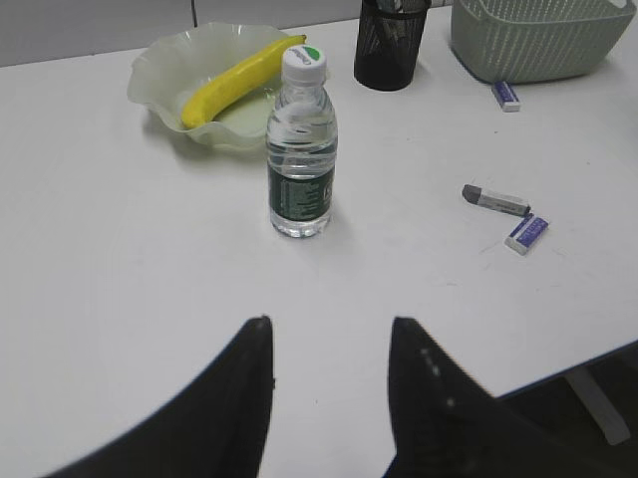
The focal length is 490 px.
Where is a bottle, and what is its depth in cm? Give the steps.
Position in the image: (301, 149)
Opposite edges: (266, 141), (337, 141)
Apparent size = 337 - 266 = 71 px
True size ≈ 5.5 cm
Depth = focal length · true size / apparent size = 490 · 5.5 / 71 = 38.0 cm
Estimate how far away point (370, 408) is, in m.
0.352
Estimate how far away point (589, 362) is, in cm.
39.1
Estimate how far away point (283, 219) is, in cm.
43.6
